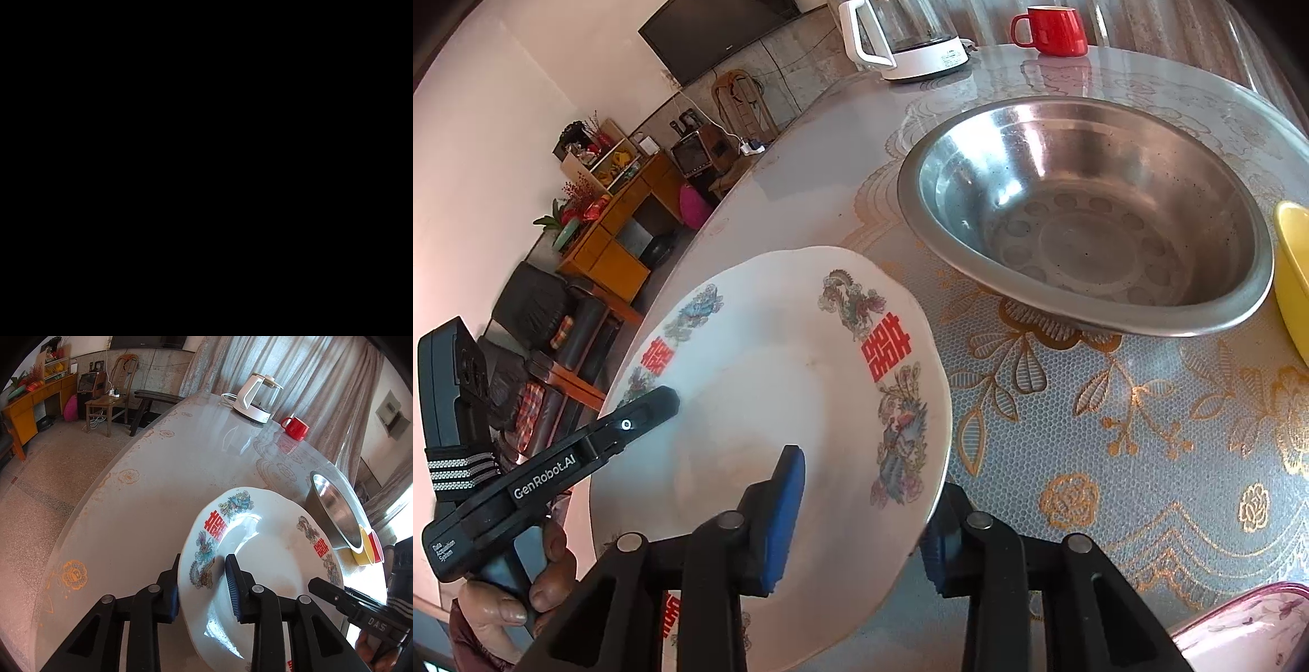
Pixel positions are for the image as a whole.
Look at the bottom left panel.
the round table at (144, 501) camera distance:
15 centimetres
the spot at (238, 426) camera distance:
36 centimetres
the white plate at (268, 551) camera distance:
16 centimetres
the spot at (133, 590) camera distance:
11 centimetres
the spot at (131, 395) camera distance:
134 centimetres
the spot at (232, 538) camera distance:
14 centimetres
